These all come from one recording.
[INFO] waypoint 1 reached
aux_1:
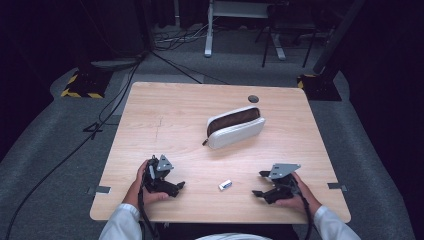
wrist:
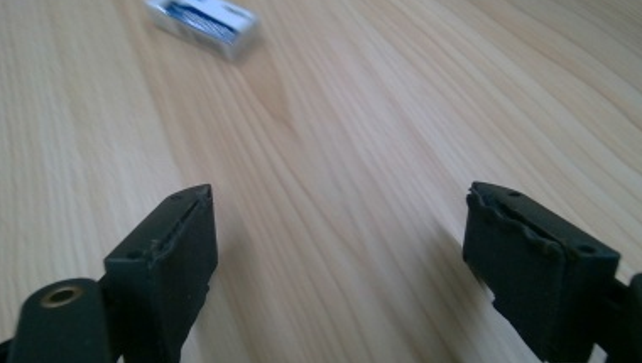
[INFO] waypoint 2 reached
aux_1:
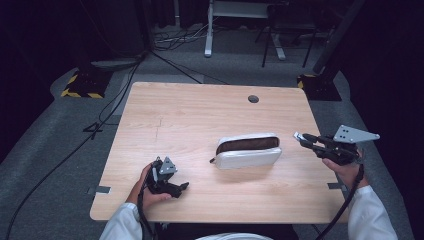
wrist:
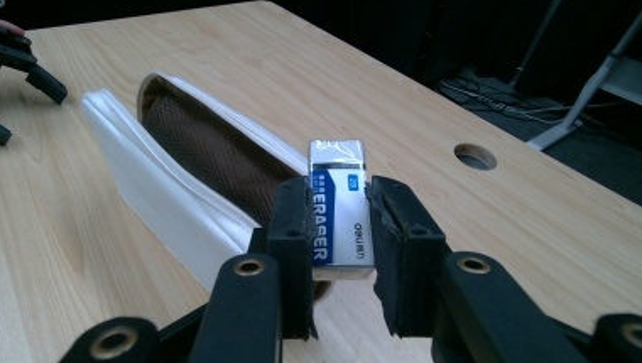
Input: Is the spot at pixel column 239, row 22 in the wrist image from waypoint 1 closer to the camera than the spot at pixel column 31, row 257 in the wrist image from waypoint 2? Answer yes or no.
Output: yes
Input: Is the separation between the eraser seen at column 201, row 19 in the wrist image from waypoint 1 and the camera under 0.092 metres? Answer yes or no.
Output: no
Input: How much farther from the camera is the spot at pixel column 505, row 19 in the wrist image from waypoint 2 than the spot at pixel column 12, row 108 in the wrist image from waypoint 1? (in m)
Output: 1.873 metres
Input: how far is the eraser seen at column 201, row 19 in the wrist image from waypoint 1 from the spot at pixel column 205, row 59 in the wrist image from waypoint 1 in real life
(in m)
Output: ~0.016 metres
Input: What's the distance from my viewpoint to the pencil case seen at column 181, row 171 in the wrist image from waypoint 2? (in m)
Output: ~0.192 metres
